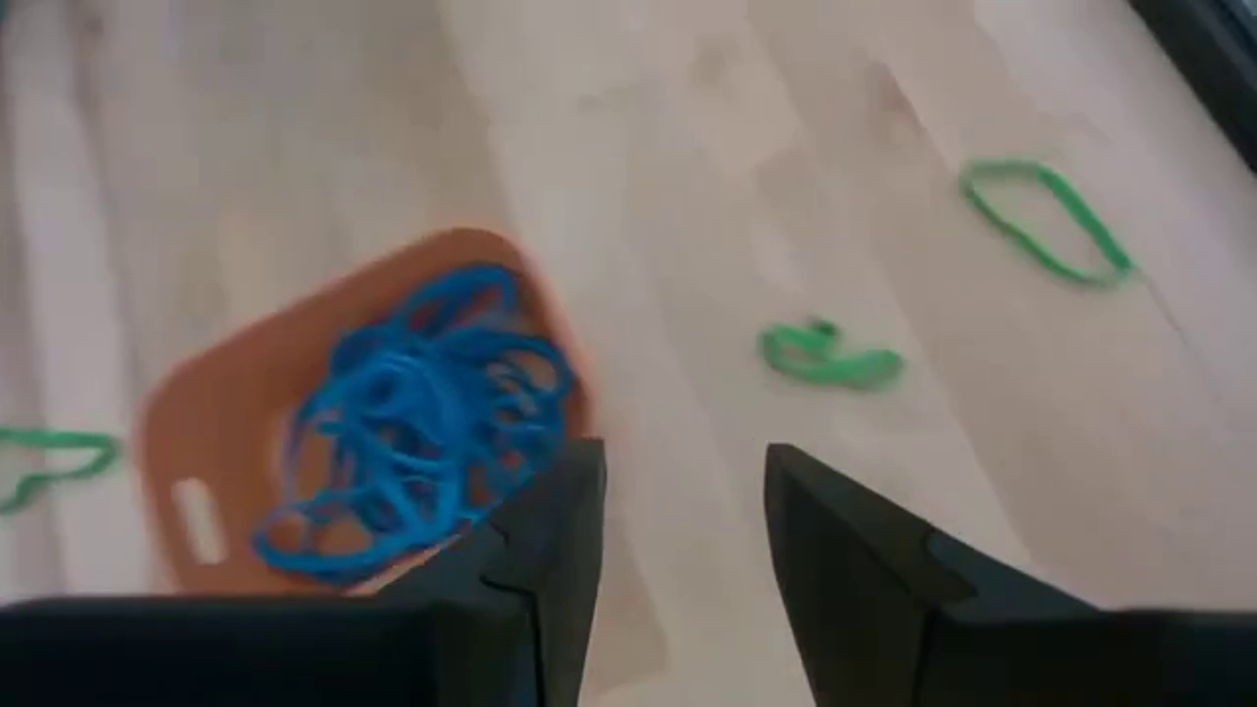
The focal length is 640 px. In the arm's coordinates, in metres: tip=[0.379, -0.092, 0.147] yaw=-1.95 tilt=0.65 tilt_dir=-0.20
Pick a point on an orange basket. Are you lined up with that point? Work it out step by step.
Orange basket: pixel (220, 409)
Going straight down, the gripper lands at: (711, 509)
Error right in the image ≈ -0.188 m
Error up in the image ≈ 0.037 m
Image right, in the arm's axes = (cos(yaw), sin(yaw)) = (cos(-1.95), sin(-1.95)) = (-0.370, -0.929)
Image up, in the arm's axes = (-sin(yaw), cos(yaw)) = (0.929, -0.370)
Move = error right * image right + error up * image up = -0.188 * (-0.370, -0.929) + 0.037 * (0.929, -0.370) = (0.104, 0.161) m
New position = tip + move = (0.379, -0.092) + (0.104, 0.161) = (0.483, 0.069) m
Length of the move = sqrt(0.104^2 + 0.161^2) = 0.192 m
Lined up (within 0.02 m)? 0.192 >= 0.02, so no
